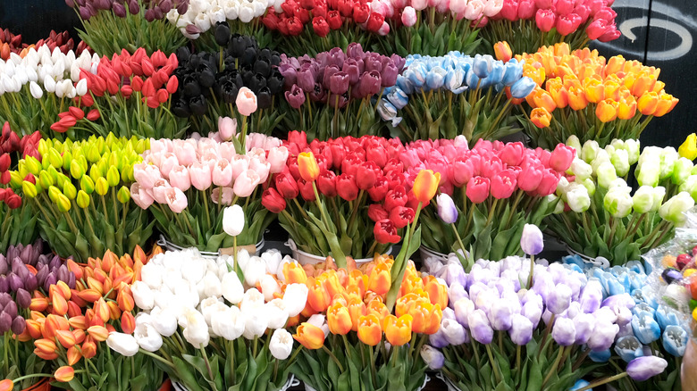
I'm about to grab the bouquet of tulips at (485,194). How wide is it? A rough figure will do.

That'd be about 0.3 meters.

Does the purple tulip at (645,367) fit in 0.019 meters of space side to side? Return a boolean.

false

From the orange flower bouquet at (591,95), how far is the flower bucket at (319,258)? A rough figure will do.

Just about 0.7 meters.

